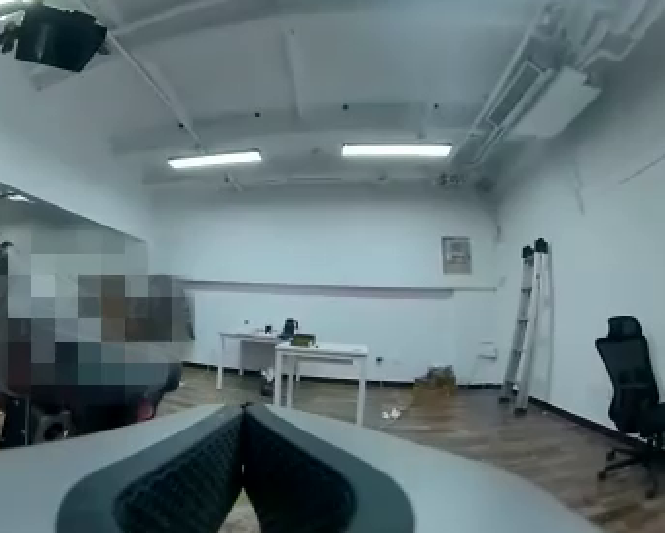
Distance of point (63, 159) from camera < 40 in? no
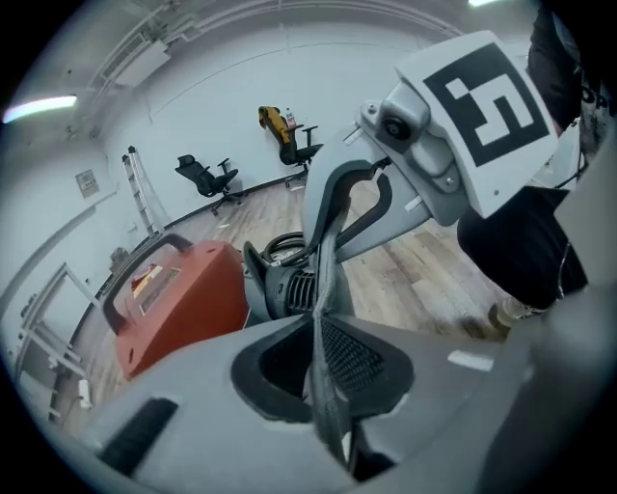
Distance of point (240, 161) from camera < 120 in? yes
